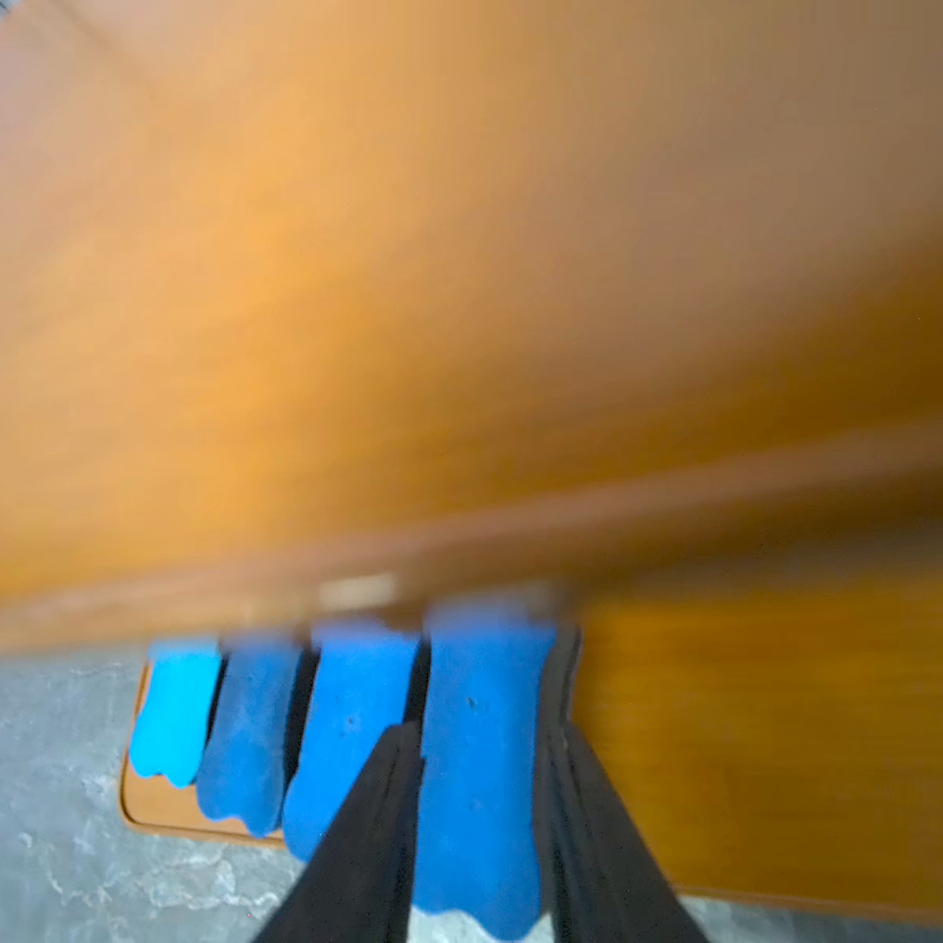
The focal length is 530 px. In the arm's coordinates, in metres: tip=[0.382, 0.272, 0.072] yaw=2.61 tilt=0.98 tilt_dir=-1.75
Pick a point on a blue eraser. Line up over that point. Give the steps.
Blue eraser: at (480, 776)
Going straight down, the gripper lands at: (540, 752)
Offset right in the image ≈ -0.014 m
Offset up in the image ≈ -0.005 m
Image right, in the arm's axes = (cos(yaw), sin(yaw)) = (cos(2.61), sin(2.61)) = (-0.862, 0.507)
Image up, in the arm's axes = (-sin(yaw), cos(yaw)) = (-0.507, -0.862)
Move = offset right × image right + offset up × image up = -0.014 × (-0.862, 0.507) + (-0.005) × (-0.507, -0.862) = (0.015, -0.003) m
Target = tip + move = (0.382, 0.272) + (0.015, -0.003) = (0.397, 0.269) m
Length of the move = √(0.015² + (-0.003)²) = 0.015 m
Lined up already (within 0.02 m)? 0.015 < 0.02, so yes
